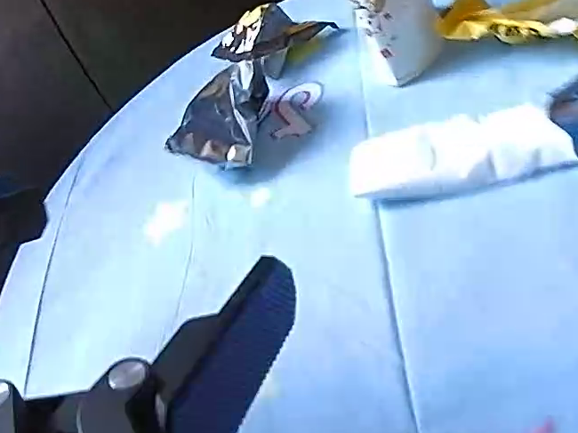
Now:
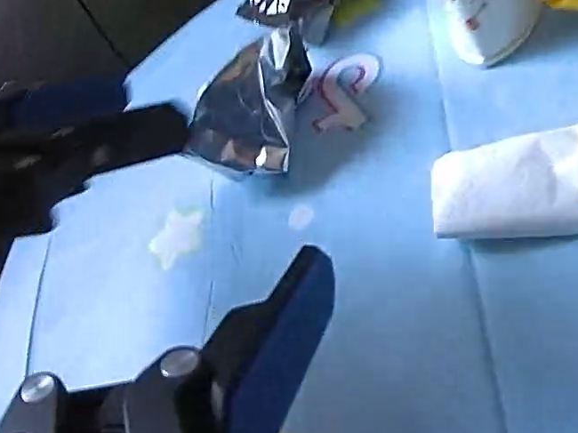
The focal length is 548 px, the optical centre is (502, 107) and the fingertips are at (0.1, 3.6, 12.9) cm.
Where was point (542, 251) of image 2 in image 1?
[429, 205]
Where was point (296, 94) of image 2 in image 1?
[258, 111]
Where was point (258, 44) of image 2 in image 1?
[229, 71]
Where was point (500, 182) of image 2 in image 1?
[398, 158]
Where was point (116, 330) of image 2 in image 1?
[112, 299]
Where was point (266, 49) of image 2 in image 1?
[235, 75]
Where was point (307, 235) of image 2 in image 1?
[264, 210]
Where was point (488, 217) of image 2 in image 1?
[389, 182]
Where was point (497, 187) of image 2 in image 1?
[395, 162]
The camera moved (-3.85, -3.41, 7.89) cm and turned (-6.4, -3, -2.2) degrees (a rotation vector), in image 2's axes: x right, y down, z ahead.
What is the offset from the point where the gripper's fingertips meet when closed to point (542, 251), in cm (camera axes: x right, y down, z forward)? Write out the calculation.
Match in image 1: (429, 205)
Lens distortion: small
Without the rotation = (429, 205) rotated by (6.4, 3, 2.2) degrees = (456, 140)
Parallax in y = 140 − 251 = -111 px
Pixels from centre = 140 − 107 = 33 px
Depth = (focal length × move down − pixels from centre × move ahead) / parallax = (548 × (-3.41) − 33 × 7.89) / (-111) = (-1868.68 − 260.37) / (-111) = -2129.05 / (-111) = 19.2 cm
Right of the camera ≈ 1.4 cm
Down from the camera ≈ 5.2 cm
From the fingertips = (right, down, depth) − fingertips = (1.4, 5.2, 19.2) − (0.1, 3.6, 12.9) = (1.3, 1.6, 6.3) cm
Is that point where the fingertips would close? no
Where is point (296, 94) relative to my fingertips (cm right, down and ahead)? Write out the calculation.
Match in image 1: (258, 111)
Lens distortion: noticeable, but triangulation still works here
Without the rotation = (258, 111) rotated by (6.4, 3, 2.2) degrees = (291, 41)
Parallax in y = 41 − 94 = -53 px
Pixels from centre = 41 − 107 = -66 px
Depth = (focal length × move down − pixels from centre × move ahead) / parallax = (548 × (-3.41) − (-66) × 7.89) / (-53) = (-1868.68 − (-520.74)) / (-53) = -1347.94 / (-53) = 25.4 cm
Right of the camera ≈ -10.1 cm
Down from the camera ≈ -0.6 cm
From the fingertips = (right, down, depth) − fingertips = (-10.1, -0.6, 25.4) − (0.1, 3.6, 12.9) = (-10.2, -4.2, 12.5) cm
Is that point where the fingertips would close? no
